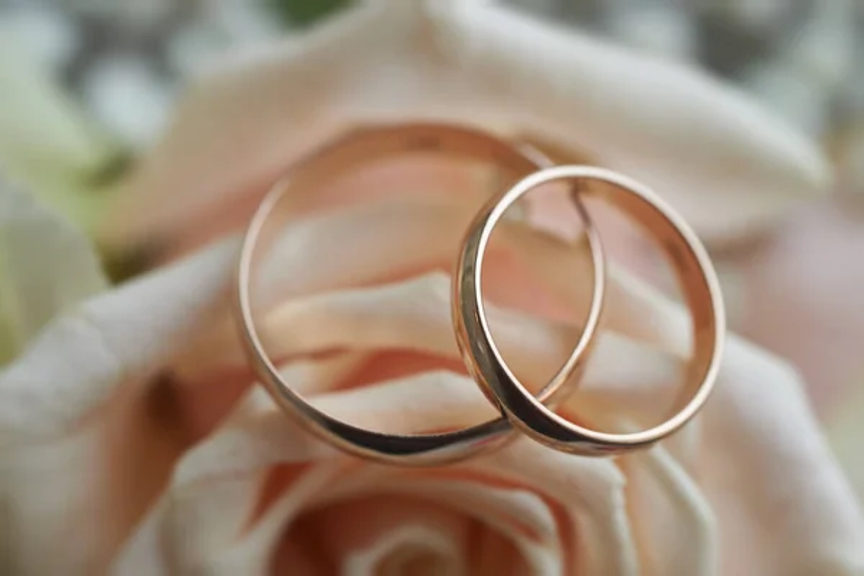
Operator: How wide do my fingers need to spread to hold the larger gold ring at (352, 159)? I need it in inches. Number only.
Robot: 0.9
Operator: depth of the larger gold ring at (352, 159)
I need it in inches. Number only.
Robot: 4.6
